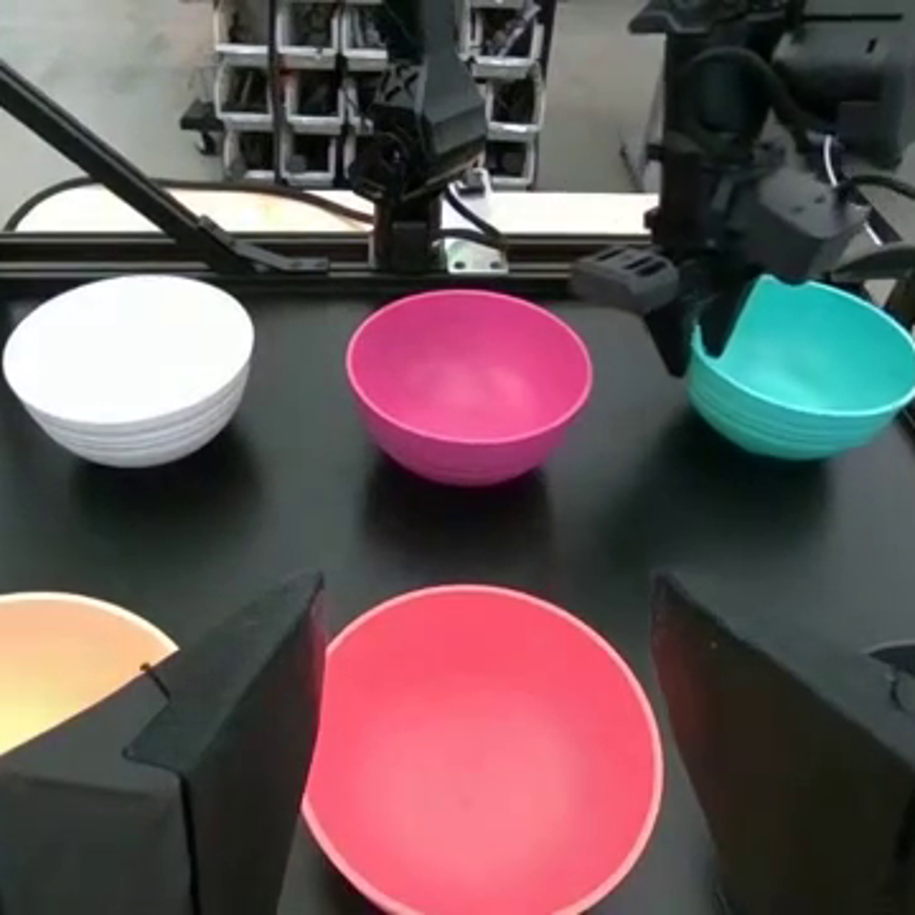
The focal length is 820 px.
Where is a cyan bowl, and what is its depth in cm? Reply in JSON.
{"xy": [819, 374], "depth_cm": 56.3}
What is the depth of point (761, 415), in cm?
48.3
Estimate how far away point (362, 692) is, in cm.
37.1
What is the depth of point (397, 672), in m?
0.382
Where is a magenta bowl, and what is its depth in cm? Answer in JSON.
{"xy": [466, 382], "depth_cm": 55.7}
